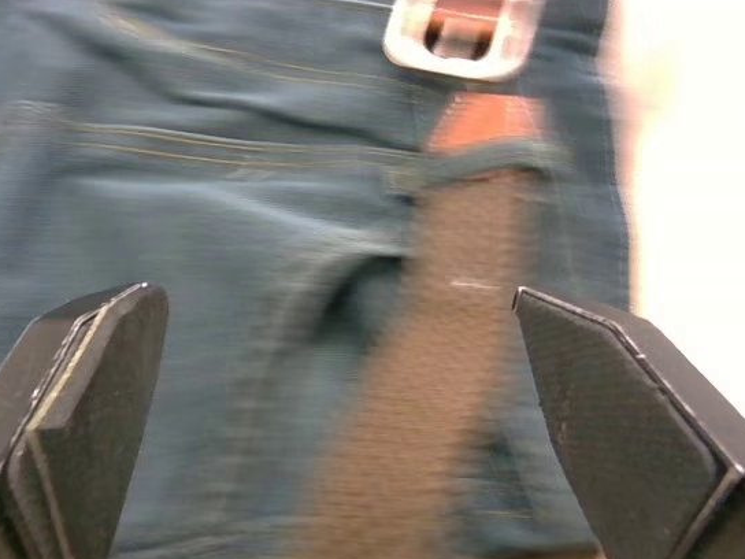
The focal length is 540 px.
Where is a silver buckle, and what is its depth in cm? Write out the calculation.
Position in the image: (400, 28)
Edge pixels: (392, 9), (533, 38)
Size in the image = √((533 − 392)² + (38 − 9)²) = 144 px
Real size ≈ 6.3 cm
Depth = focal length × real size ÷ size in the image = 540 × 6.3 ÷ 144 = 23.6 cm
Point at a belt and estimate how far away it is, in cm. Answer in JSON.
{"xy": [464, 19], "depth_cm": 23.1}
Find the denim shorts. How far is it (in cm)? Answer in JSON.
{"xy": [193, 123], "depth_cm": 22.0}
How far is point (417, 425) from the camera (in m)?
0.158
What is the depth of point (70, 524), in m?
0.066
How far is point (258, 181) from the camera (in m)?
0.206
